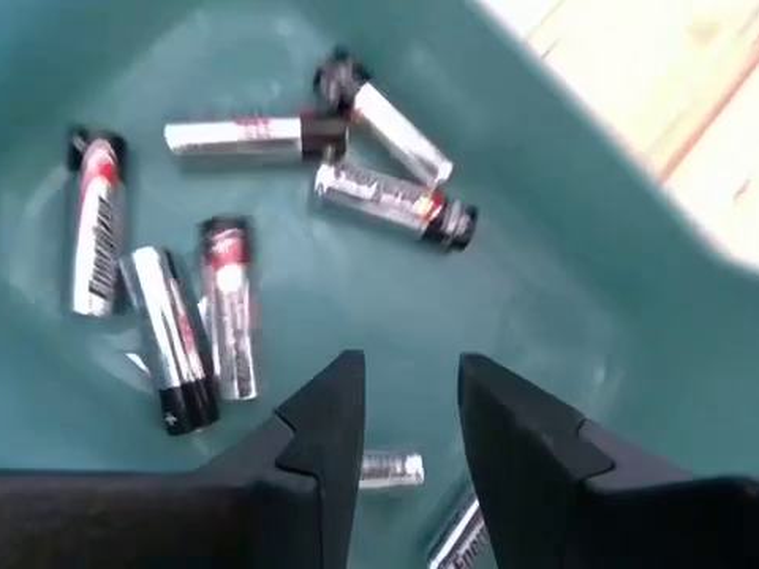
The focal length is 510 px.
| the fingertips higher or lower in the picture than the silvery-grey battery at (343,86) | Lower. |
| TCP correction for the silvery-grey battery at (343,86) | Left by 2 centimetres, up by 6 centimetres. |
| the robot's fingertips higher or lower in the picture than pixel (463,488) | Higher. |
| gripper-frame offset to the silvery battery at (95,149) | Left by 8 centimetres, up by 4 centimetres, forward by 4 centimetres. |
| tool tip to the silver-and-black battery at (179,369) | 6 centimetres. |
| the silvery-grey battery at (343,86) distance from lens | 14 centimetres. |
